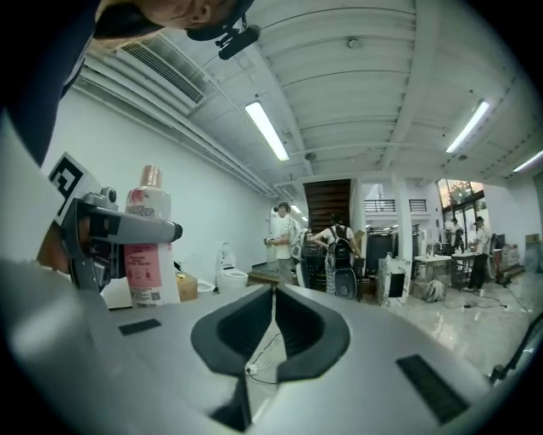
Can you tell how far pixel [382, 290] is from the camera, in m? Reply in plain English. The z-distance from the camera to pixel [382, 290] is 1.784m.
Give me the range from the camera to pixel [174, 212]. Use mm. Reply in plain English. Measured from the camera, pixel [174, 212] is 1747mm away.
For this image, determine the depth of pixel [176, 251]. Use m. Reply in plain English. Along the camera's viewing axis, pixel [176, 251] is 1.751m out.
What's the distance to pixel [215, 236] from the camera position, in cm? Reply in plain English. Pixel [215, 236] sits 251.8cm from the camera.
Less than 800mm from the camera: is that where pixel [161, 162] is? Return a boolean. False
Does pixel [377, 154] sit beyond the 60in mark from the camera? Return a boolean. True
